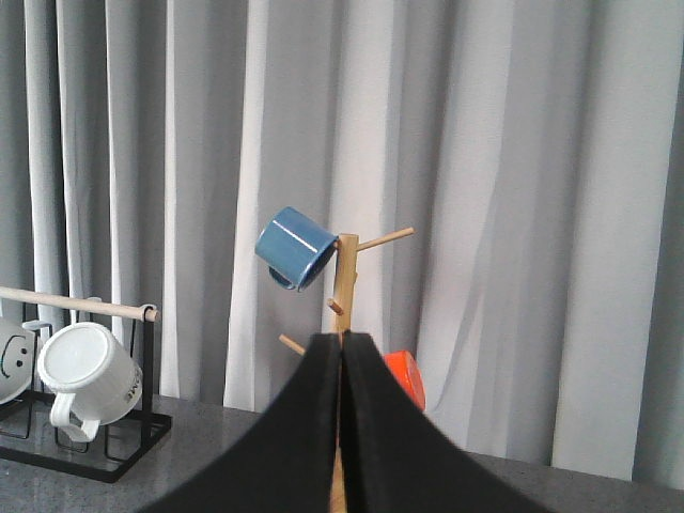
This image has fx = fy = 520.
Compute the depth of the point at <605, 148> in camera coordinates.
Answer: Approximately 59.8 cm.
Compute the depth of the point at <638, 452> in camera coordinates.
Answer: Approximately 66.4 cm.
Compute the depth of the point at <595, 30> in camera coordinates.
Answer: Approximately 59.6 cm.
Compute the depth of the point at <390, 186> in camera coordinates.
Answer: Approximately 66.1 cm.
Compute the depth of the point at <212, 99> in camera coordinates.
Answer: Approximately 72.8 cm.
Compute the depth of the point at <245, 171> in camera coordinates.
Answer: Approximately 69.5 cm.
For this image, determine the depth of the point at <608, 195>.
Answer: Looks like 60.1 cm.
How far is the point at <245, 171> located from the point at <608, 195>?
Answer: Best guess: 44.1 cm.
